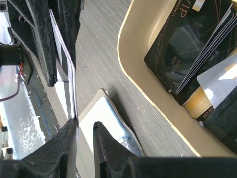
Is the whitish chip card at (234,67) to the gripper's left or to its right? Right.
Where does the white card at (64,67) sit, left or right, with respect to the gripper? Left.
